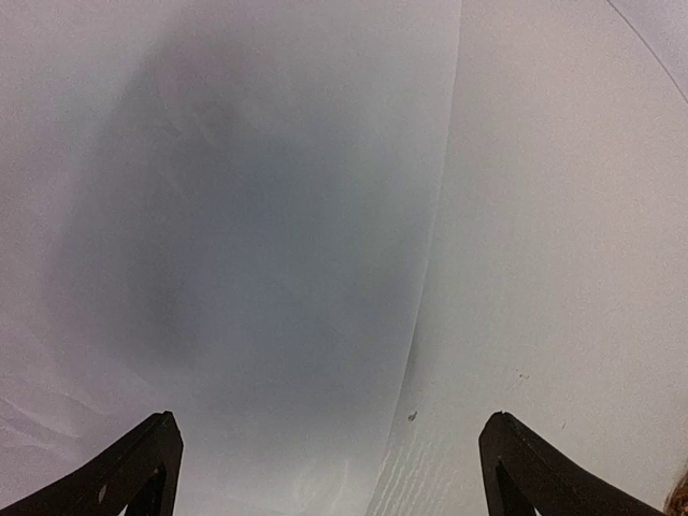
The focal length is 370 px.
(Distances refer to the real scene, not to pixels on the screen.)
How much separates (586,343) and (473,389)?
88 mm

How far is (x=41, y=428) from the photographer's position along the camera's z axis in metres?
0.096

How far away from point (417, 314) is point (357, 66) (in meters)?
0.105

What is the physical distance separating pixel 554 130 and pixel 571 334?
0.375 feet

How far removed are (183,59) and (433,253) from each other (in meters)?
0.126

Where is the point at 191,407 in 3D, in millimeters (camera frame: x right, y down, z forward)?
(-50, 55, 115)

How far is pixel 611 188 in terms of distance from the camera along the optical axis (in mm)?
189

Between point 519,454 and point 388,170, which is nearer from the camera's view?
point 519,454

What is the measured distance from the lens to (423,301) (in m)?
0.142

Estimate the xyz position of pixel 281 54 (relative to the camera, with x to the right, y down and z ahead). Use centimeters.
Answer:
(-2.2, -7.9, 13.1)

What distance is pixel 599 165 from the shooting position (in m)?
0.186

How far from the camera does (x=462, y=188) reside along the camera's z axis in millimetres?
151

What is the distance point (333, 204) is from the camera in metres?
0.134

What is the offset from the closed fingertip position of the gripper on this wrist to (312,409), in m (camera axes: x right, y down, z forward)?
(-0.009, 0.007, 0.033)

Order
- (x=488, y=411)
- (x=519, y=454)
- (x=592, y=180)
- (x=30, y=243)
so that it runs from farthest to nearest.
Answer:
(x=592, y=180) > (x=488, y=411) > (x=30, y=243) > (x=519, y=454)

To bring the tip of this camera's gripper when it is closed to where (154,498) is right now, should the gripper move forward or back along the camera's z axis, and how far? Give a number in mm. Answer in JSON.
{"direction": "back", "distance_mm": 18}

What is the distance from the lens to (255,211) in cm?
12.5

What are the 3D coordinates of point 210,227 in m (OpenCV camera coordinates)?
(-0.043, -0.008, 0.121)

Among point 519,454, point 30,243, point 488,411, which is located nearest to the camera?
point 519,454

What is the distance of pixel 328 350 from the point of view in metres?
0.130

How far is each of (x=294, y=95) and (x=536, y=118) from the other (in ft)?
0.434

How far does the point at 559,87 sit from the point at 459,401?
0.620ft

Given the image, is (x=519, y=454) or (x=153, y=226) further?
(x=153, y=226)

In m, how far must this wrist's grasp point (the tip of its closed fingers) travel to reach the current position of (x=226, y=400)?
0.046

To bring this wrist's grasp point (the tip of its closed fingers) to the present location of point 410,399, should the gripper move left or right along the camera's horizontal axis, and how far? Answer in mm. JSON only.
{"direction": "right", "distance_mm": 30}

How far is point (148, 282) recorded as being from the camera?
0.373 feet

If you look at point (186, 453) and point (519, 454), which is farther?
point (186, 453)
